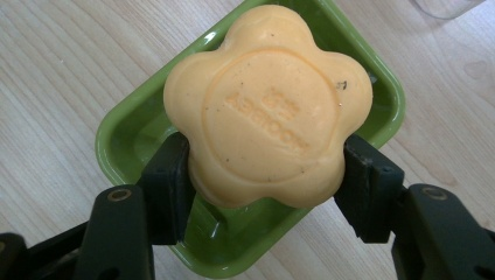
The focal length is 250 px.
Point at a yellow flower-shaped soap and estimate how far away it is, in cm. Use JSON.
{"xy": [269, 96], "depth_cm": 6.7}
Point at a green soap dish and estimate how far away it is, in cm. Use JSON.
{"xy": [228, 228], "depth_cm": 13.3}
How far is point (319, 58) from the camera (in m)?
0.070
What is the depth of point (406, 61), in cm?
15.6
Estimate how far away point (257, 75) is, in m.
0.067
